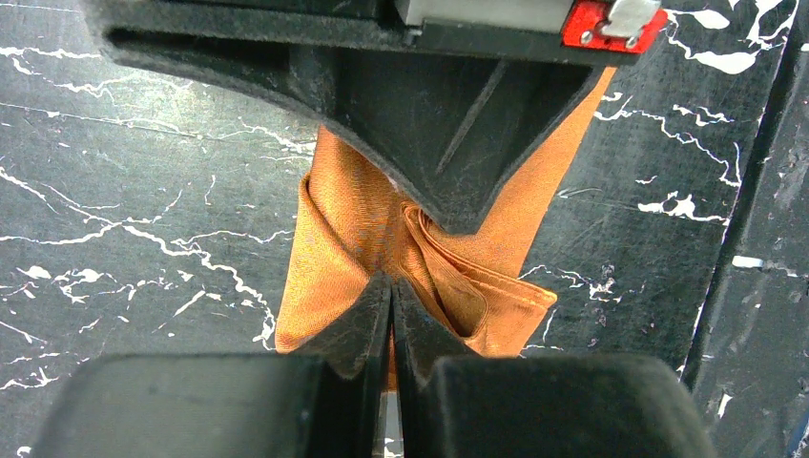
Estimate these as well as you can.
What's the depth to the cloth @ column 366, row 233, in m? A rough figure will do. Reply in plain English.
=> From the lens, the cloth is about 0.16 meters away.
